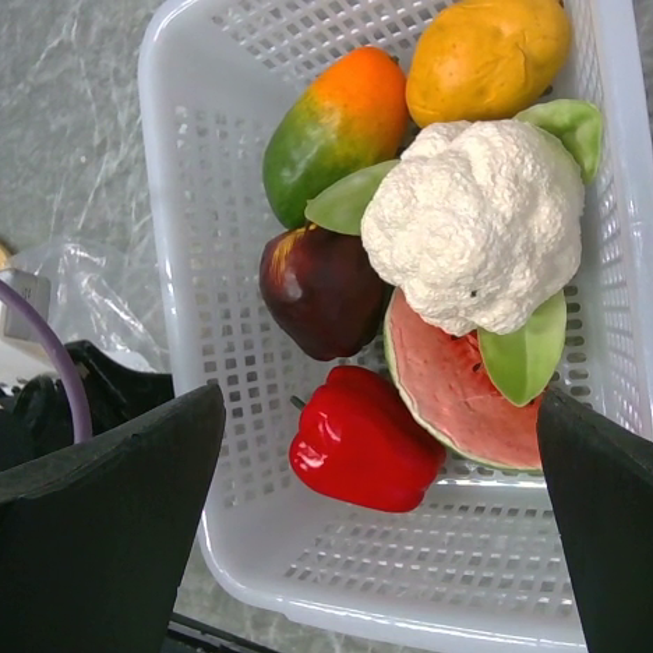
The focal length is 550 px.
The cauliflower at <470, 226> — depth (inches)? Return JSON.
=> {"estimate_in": 9.6}
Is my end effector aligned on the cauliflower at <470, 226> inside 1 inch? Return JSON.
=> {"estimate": false}
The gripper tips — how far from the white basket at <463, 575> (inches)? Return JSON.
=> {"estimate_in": 6.9}
